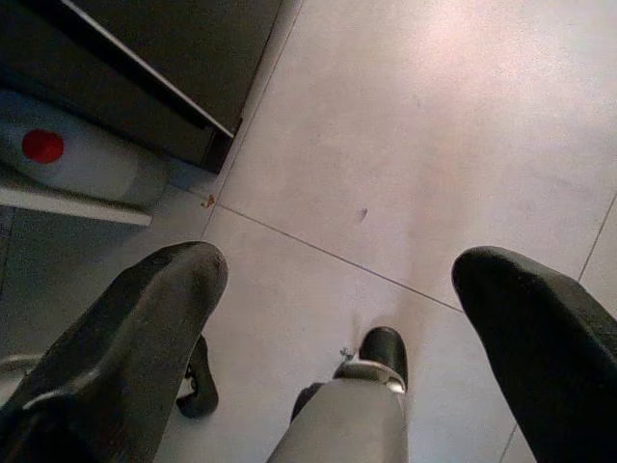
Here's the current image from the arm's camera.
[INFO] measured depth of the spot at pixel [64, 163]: 20.6 inches
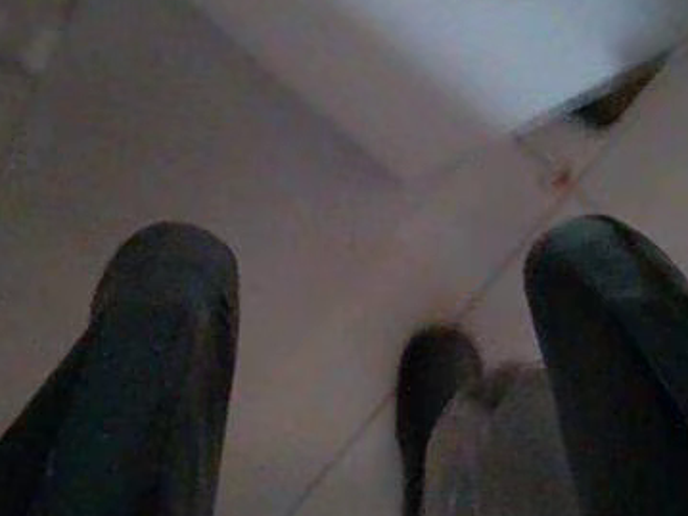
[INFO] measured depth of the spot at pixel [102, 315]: 3.1 inches
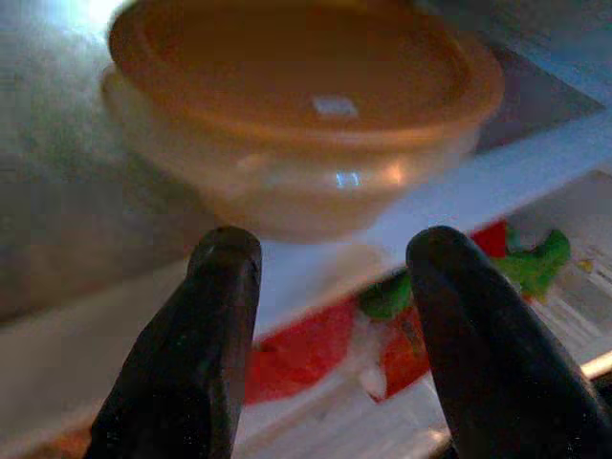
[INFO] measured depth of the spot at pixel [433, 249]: 3.6 inches
